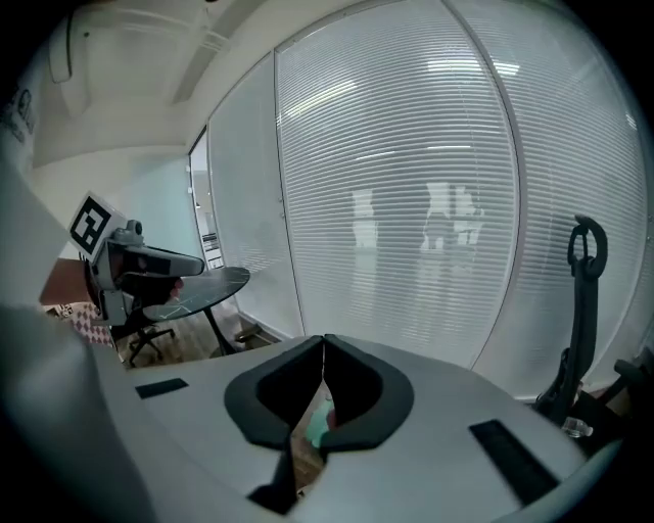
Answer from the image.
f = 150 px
What depth does the camera see the point at (362,124) at? The point at (362,124) is at a depth of 54.5 centimeters.
depth of the point at (284,164) The point at (284,164) sits 81.3 centimeters from the camera.
The point at (278,325) vs the point at (320,324), which is nearer the lens? Depth-wise, of the point at (278,325) and the point at (320,324), the nearer is the point at (320,324).
